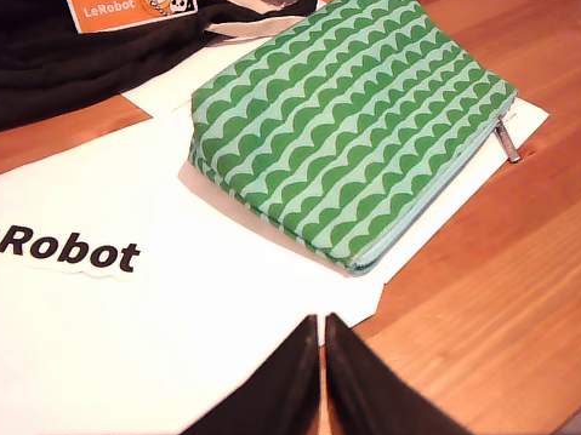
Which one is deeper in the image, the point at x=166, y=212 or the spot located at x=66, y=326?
The more distant is the point at x=166, y=212.
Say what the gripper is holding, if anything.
Nothing
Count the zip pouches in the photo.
There is one zip pouch.
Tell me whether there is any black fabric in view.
Yes, there is.
